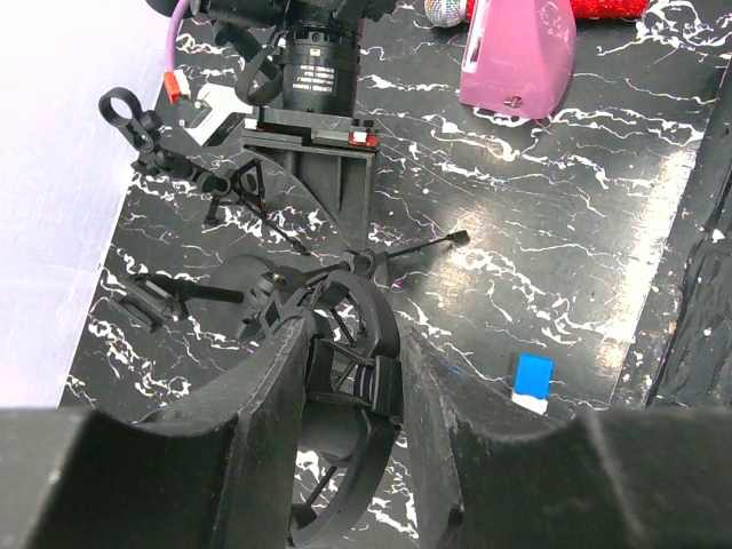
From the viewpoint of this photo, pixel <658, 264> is 45.7 centimetres away.
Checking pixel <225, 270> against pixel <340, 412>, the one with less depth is pixel <340, 412>.
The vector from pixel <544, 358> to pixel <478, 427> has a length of 46.1 centimetres.
